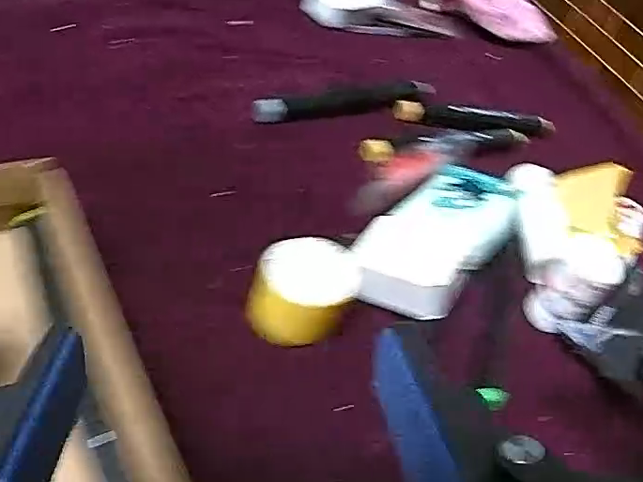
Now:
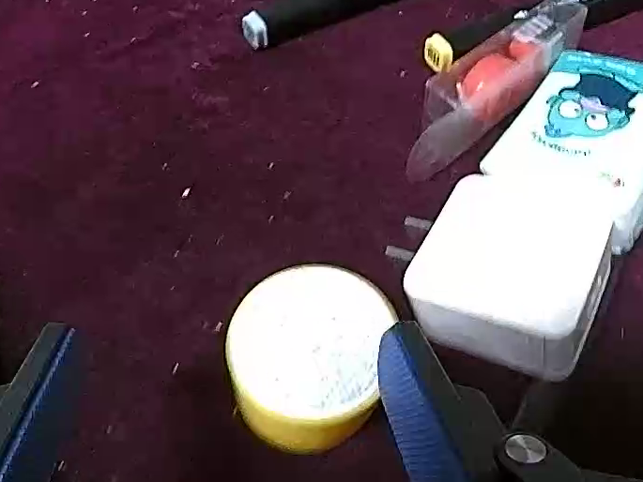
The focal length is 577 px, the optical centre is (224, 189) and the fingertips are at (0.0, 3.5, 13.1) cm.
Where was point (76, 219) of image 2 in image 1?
[144, 196]
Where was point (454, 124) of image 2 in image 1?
[377, 189]
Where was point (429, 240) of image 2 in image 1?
[355, 243]
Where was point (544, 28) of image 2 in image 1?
[440, 149]
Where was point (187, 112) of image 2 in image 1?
[219, 150]
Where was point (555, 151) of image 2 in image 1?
[435, 212]
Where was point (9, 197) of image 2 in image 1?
[93, 172]
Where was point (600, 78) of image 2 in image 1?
[467, 181]
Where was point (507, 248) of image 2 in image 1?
[404, 250]
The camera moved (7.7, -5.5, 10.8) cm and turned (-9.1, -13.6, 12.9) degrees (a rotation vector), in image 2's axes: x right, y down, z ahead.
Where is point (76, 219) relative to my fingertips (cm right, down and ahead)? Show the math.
Same point in image 1: (144, 196)
Lens distortion: small
With the camera's turn undone = (144, 196) rotated by (9.1, 13.6, -12.9) degrees = (274, 107)
Disparity in x = 274 - 76 = 198 px
Pixels from centre = 274 - 224 = 50 px
Depth = (focal length * move right - pixels from centre * move ahead) / disparity = (577 * 7.7 - 50 * 10.8) / 198 = (4442.9 - 540) / 198 = 3902.9 / 198 = 19.7 cm
Right of the camera ~ -5.2 cm
Down from the camera ~ 1.1 cm
Offset = (right, down, depth) - fingertips = (-5.2, 1.1, 19.7) - (0.0, 3.5, 13.1) = (-5.2, -2.4, 6.6) cm
If I closed now, would that point be between the fingertips? no
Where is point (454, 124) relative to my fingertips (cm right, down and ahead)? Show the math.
Same point in image 1: (377, 189)
Lens distortion: significant, but it mostly cancels in the depth
With the camera's turn undone = (377, 189) rotated by (9.1, 13.6, -12.9) degrees = (525, 37)
Disparity in y = 37 - 124 = -87 px
Pixels from centre = 37 - 189 = -152 px
Depth = (focal length * move down - pixels from centre * move ahead) / disparity = (577 * (-5.5) - (-152) * 10.8) / (-87) = (-3173.5 - (-1641.6)) / (-87) = -1531.9 / (-87) = 17.6 cm
Right of the camera ~ 7.5 cm
Down from the camera ~ -2.1 cm
Offset = (right, down, depth) - fingertips = (7.5, -2.1, 17.6) - (0.0, 3.5, 13.1) = (7.5, -5.6, 4.5) cm
If I closed now, would that point be between the fingertips? no
